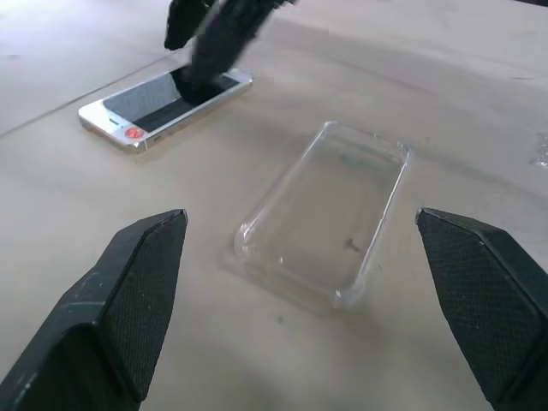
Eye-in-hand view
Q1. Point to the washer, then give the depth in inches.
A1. not in this picture

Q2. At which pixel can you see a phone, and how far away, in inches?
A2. (163, 104), 9 in

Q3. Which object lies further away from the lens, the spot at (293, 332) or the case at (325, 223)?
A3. case at (325, 223)

